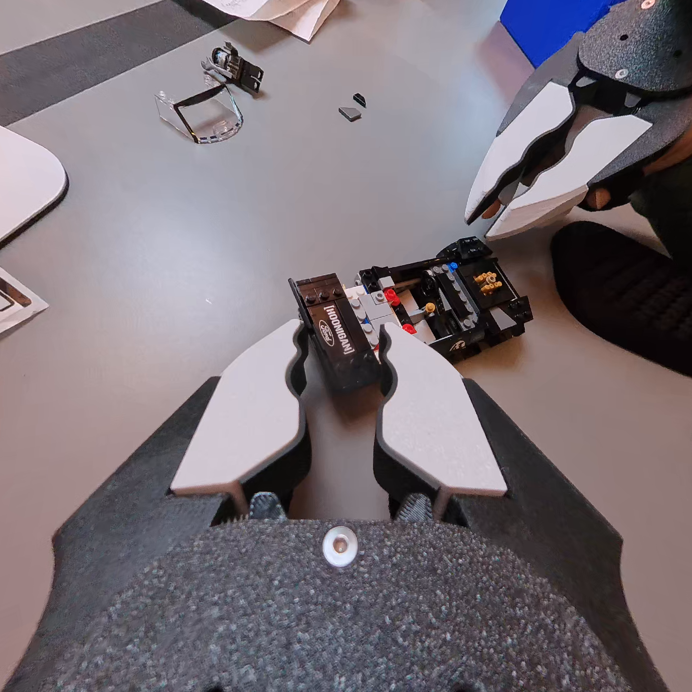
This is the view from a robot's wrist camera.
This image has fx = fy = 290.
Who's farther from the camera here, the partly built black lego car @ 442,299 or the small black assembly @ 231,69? the small black assembly
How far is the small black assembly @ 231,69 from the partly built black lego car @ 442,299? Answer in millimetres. 251 mm
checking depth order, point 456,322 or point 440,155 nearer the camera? point 456,322
